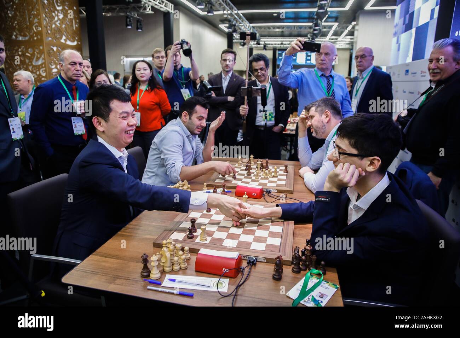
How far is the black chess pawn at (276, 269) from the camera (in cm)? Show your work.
Edges: (280, 255), (276, 280)
Real span: about 10.5 cm
Span in pixels = sqrt((280 - 276)^2 + (280 - 255)^2) = 25 px
Focal length: about 310 px
Depth = focal length * real span / span in pixels = 310 * 10.5 / 25 = 130.2 cm
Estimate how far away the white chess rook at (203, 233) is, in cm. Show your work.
Edges: (201, 225), (203, 241)
Real span: about 8.1 cm
Span in pixels = sqrt((203 - 201)^2 + (241 - 225)^2) = 16 px
Depth = focal length * real span / span in pixels = 310 * 8.1 / 16 = 156.9 cm
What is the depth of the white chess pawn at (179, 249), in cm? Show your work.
Edges: (178, 243), (178, 257)
Real span: about 6.1 cm
Span in pixels = 257 - 243 = 14 px
Depth = focal length * real span / span in pixels = 310 * 6.1 / 14 = 135.1 cm
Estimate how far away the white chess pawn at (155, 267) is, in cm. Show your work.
Edges: (156, 255), (155, 279)
Real span: about 10.1 cm
Span in pixels = sqrt((156 - 155)^2 + (279 - 255)^2) = 24 px
Depth = focal length * real span / span in pixels = 310 * 10.1 / 24 = 130.5 cm
